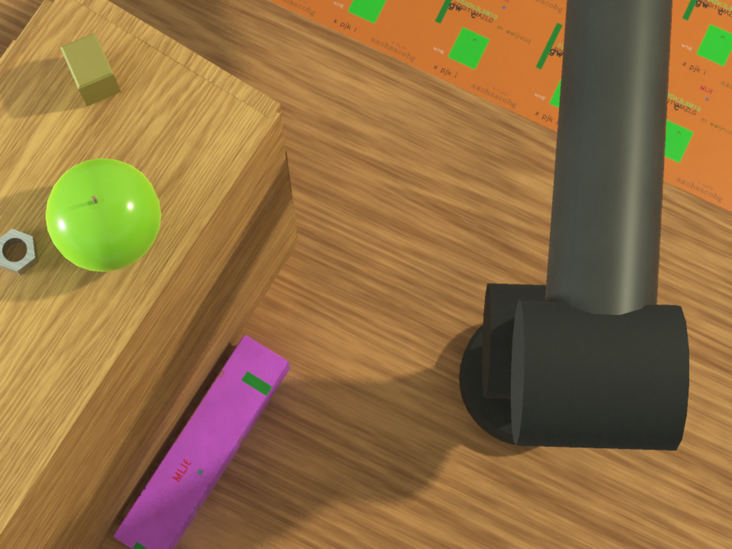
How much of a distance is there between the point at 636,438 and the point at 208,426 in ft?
1.754

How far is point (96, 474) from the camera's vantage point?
130.5 cm

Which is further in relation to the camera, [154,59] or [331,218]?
[331,218]

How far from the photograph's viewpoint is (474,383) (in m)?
1.501

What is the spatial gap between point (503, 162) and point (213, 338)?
0.331 metres

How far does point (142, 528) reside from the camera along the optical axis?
1468 mm

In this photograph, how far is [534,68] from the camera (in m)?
2.502

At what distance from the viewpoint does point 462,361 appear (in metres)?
1.509

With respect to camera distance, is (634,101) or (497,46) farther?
(497,46)

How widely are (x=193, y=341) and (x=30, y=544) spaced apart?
0.718ft

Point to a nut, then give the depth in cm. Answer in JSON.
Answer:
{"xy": [27, 259], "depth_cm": 114.8}

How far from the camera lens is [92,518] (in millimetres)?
1393

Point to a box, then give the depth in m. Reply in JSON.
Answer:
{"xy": [203, 447], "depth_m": 1.483}

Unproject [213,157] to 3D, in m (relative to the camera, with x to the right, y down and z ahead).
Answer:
(-0.105, -0.080, 1.178)

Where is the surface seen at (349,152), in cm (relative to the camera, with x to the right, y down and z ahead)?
(-1.5, -11.2, 158.2)

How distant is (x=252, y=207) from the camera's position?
4.197 ft

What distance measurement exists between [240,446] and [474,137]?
13.95 inches

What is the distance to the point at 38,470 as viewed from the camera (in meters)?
1.132

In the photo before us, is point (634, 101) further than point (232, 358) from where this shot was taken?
No
